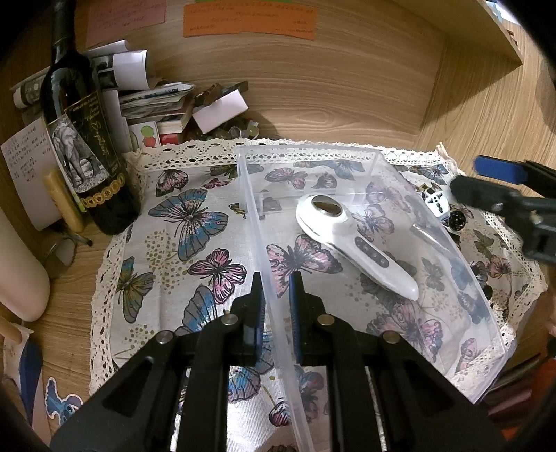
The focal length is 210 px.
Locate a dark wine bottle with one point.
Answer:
(87, 150)

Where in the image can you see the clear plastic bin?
(259, 223)

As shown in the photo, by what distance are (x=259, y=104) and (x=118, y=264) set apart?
319 mm

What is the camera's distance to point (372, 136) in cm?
41.4

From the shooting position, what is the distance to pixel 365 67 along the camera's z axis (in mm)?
298

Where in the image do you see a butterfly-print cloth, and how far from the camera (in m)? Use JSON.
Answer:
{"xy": [181, 243], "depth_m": 0.197}

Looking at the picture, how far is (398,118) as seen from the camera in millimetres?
388

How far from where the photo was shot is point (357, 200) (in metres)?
0.27

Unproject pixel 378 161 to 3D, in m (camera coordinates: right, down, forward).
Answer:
(0.118, -0.074, 0.224)

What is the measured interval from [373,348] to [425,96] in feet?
1.79

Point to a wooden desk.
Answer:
[70, 278]

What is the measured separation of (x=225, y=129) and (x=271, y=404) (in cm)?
31.4

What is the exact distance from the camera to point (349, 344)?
6.3 centimetres

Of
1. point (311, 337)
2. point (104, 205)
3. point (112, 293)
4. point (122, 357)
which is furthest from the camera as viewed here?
point (104, 205)

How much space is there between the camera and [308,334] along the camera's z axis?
0.243 ft

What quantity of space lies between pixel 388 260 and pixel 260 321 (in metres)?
0.15

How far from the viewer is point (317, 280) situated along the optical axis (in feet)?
0.61

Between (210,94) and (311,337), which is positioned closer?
(311,337)

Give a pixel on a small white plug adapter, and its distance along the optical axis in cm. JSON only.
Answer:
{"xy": [438, 203], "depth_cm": 24.9}

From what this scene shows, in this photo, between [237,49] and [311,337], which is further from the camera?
[237,49]

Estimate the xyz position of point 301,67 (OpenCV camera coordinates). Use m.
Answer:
(0.039, -0.263, 0.289)

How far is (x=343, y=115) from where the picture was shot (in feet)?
1.21
